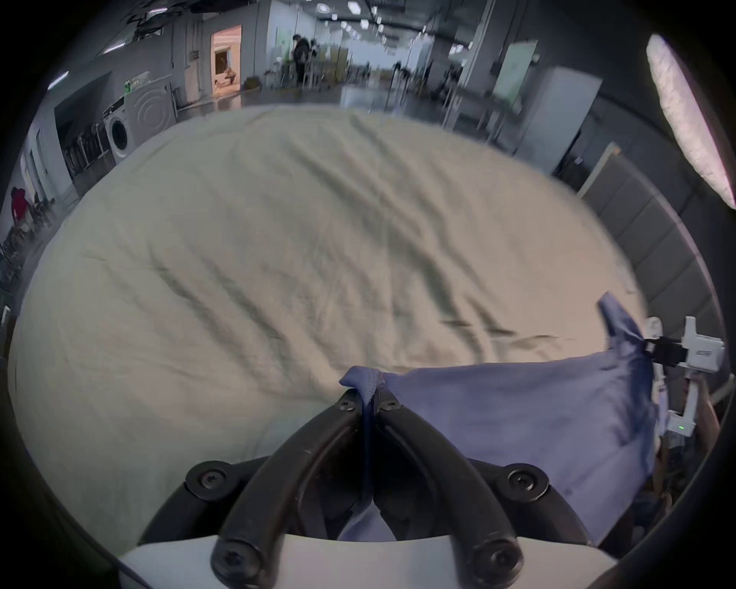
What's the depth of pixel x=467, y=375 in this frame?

15.9 cm

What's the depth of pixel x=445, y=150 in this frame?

50.2 cm

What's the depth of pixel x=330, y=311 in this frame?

17.5 cm

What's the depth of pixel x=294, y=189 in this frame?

25.5 cm

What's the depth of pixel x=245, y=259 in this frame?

18.5 cm

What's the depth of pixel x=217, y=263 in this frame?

17.7 cm

